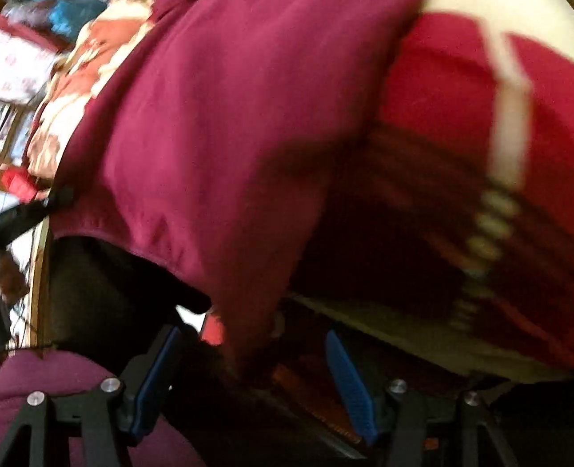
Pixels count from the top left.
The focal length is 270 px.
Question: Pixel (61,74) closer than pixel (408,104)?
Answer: No.

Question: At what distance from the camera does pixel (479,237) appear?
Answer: 8.0 centimetres.

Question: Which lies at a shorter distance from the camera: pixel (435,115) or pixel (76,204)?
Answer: Pixel (435,115).

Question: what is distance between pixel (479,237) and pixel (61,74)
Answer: 87.9 centimetres.

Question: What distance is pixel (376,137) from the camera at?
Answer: 9.9 centimetres.

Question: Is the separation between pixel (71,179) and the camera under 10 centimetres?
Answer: No.

